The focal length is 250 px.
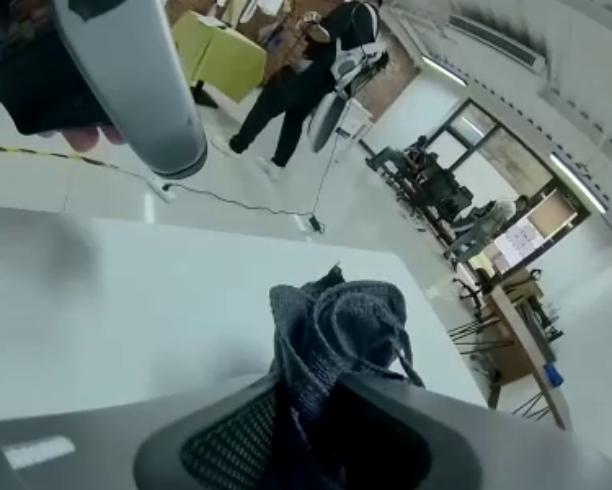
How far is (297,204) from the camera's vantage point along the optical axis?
6.687 feet

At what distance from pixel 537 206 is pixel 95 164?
5877 millimetres

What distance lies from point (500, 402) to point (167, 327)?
2646 millimetres

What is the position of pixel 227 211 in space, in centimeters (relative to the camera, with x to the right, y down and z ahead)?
(-47.1, -20.3, 145.6)

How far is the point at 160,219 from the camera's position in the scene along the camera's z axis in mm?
1105

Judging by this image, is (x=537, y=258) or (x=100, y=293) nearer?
(x=100, y=293)

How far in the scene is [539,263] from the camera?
3382 mm

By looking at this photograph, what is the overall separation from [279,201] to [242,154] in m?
0.59

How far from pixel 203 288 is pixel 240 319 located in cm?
3.6

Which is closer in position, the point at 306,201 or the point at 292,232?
the point at 292,232

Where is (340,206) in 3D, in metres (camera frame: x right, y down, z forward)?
(0.357, -0.405, 2.567)

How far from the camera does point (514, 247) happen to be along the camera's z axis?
12.311 ft

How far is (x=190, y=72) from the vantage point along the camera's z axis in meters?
1.77

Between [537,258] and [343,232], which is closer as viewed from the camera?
[343,232]

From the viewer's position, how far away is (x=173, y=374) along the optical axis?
0.12 metres

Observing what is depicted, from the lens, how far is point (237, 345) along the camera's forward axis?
162mm

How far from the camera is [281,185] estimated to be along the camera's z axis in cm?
209.9
